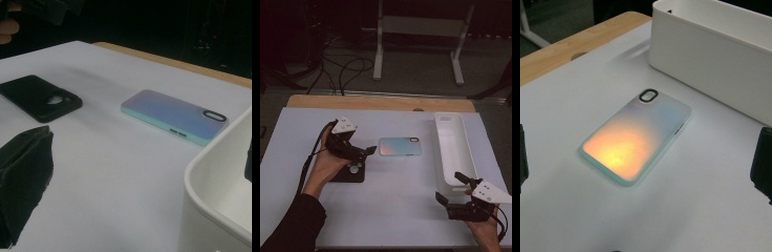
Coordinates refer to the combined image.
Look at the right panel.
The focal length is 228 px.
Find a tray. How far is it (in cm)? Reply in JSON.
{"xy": [747, 52], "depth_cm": 25.6}
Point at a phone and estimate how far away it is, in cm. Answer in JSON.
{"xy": [635, 138], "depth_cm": 26.9}
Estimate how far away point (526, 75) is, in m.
0.379
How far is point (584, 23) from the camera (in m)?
1.887
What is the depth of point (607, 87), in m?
0.335
